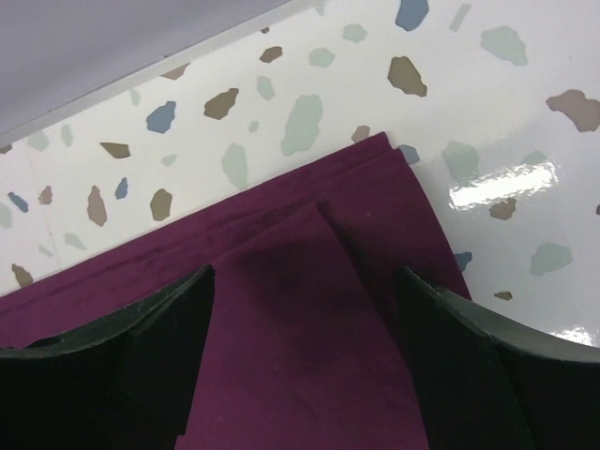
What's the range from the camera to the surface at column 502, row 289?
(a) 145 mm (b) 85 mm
a

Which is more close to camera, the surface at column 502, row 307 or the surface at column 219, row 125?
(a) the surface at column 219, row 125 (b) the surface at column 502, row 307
b

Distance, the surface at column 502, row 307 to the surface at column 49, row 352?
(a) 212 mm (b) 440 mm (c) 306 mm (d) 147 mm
d

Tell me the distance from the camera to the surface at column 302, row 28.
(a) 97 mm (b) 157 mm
b

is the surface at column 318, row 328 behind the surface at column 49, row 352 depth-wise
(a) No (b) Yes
b

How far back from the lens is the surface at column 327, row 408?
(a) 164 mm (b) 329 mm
a

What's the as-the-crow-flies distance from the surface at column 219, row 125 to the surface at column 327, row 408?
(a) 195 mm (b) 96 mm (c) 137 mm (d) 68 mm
c

